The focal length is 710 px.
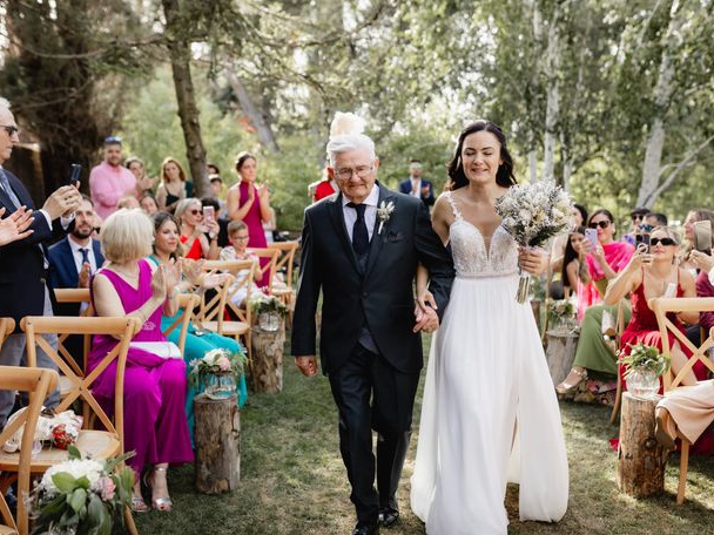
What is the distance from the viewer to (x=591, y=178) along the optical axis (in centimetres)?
2395

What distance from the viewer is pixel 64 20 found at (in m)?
10.2

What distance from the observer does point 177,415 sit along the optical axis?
14.1 feet

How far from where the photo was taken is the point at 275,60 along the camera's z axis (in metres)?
11.0

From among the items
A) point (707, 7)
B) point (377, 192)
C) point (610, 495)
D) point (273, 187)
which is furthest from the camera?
point (273, 187)

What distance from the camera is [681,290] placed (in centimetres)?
542

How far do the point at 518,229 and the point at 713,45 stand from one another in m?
8.94

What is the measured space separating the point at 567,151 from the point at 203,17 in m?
6.87

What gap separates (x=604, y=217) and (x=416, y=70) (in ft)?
25.9

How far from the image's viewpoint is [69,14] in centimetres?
963

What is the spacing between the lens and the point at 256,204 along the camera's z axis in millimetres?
8769

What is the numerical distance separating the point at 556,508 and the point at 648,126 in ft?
35.3

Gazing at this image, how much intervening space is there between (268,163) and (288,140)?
757 cm

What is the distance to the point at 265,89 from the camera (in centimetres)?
1854

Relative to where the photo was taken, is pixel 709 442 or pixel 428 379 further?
pixel 709 442

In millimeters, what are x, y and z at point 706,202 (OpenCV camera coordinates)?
(13667, -2549, 27747)

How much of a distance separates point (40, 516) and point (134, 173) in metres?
8.00

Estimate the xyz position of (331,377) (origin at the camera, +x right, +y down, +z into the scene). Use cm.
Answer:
(-13, 56, 364)

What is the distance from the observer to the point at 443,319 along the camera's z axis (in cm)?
386

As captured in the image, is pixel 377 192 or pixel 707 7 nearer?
pixel 377 192

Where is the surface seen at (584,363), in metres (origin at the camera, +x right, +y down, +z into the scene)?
(2.02, 0.85, 6.30)

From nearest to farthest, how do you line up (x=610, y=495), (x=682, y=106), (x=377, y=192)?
1. (x=377, y=192)
2. (x=610, y=495)
3. (x=682, y=106)

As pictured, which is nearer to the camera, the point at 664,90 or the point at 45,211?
the point at 45,211
